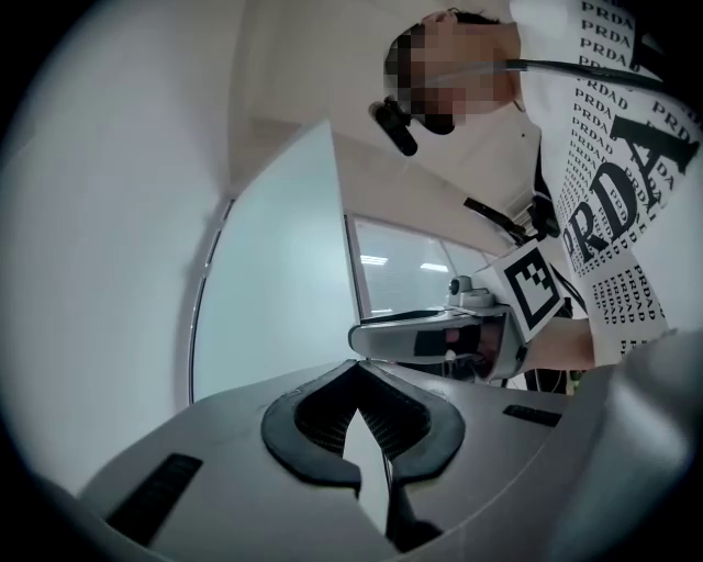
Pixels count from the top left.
### is the spot at pixel x=421, y=358 further away than 200mm from cam
Nope

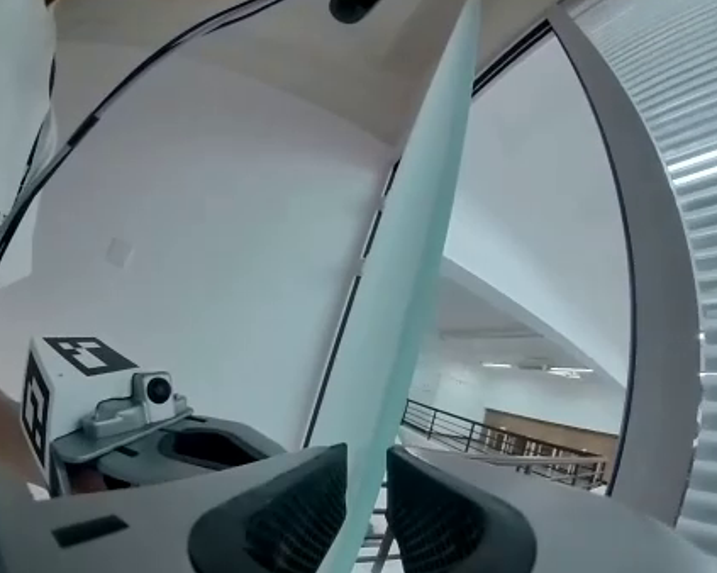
### is the spot at pixel x=460, y=280 further away than 630mm from cam
Yep

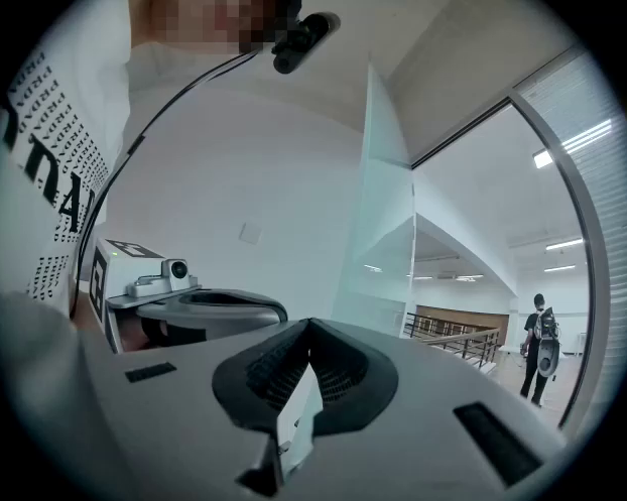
### is the spot at pixel x=330, y=289 further away than 700mm from cam
Yep

